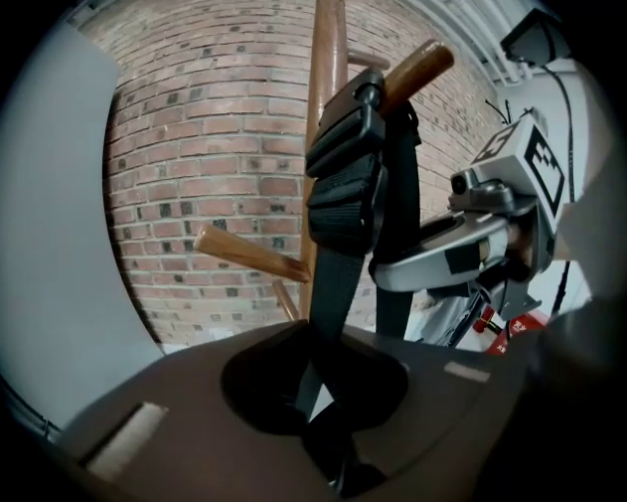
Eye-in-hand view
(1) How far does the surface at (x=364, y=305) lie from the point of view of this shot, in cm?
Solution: 67.2
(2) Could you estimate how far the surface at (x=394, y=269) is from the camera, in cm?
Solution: 9.7
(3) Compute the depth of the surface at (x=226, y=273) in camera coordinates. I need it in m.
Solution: 0.459
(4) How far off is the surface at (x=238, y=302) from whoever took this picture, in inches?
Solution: 20.1
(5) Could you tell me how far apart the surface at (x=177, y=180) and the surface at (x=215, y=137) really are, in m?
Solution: 0.164
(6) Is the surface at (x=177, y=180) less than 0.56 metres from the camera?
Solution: yep
